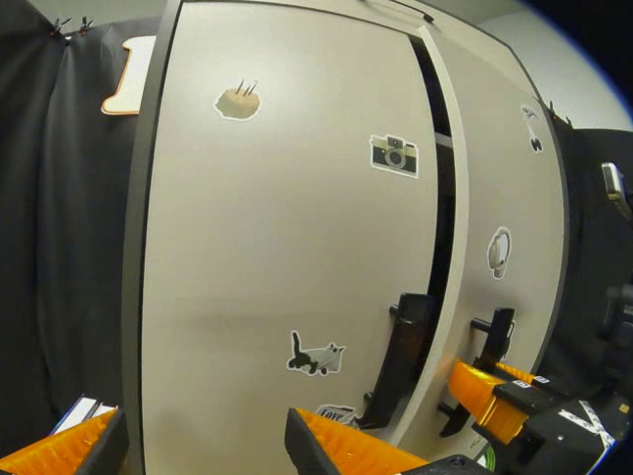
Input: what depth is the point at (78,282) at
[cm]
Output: It's 50.6 cm away.
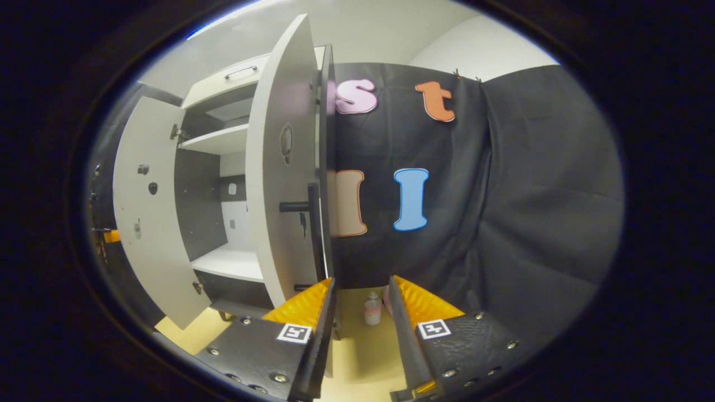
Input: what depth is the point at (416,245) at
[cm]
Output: It's 83.5 cm away.
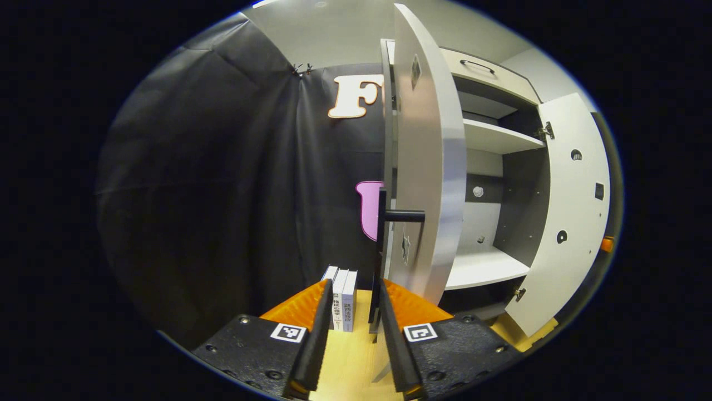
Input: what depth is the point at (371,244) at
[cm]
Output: It's 27.9 cm away.
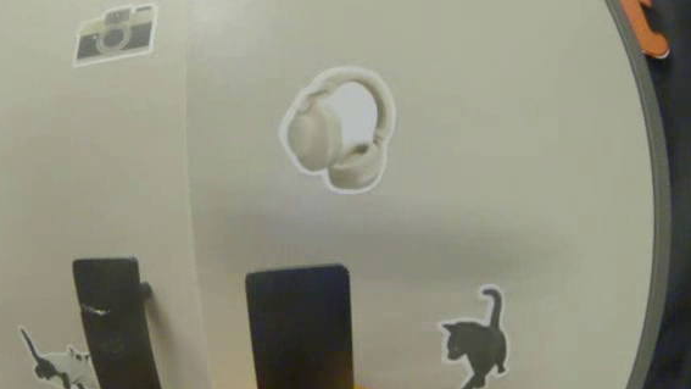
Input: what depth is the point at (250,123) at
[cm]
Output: It's 16.5 cm away.
